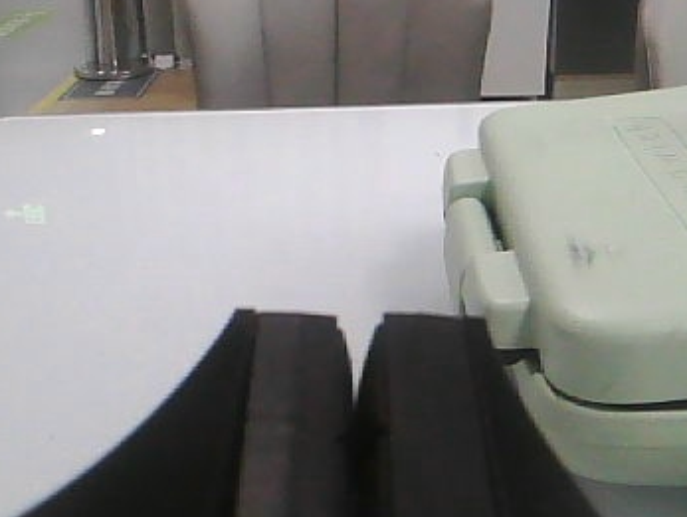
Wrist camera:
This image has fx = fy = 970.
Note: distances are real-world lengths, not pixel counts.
point-to-point distance the point at (x=234, y=16)–the point at (x=195, y=34)	0.07 m.
closer to viewer the point at (x=212, y=12) vs the point at (x=327, y=383)	The point at (x=327, y=383).
the point at (x=327, y=516) distance from viewpoint	0.08 m.
the point at (x=195, y=34) range from camera	1.49 m.
the point at (x=373, y=64) camera distance	1.58 m.
direct distance the point at (x=327, y=516)–the point at (x=327, y=383)	0.02 m.
depth reading for the point at (x=234, y=16)	1.51 m.
the point at (x=337, y=54) z distance from camera	1.61 m.
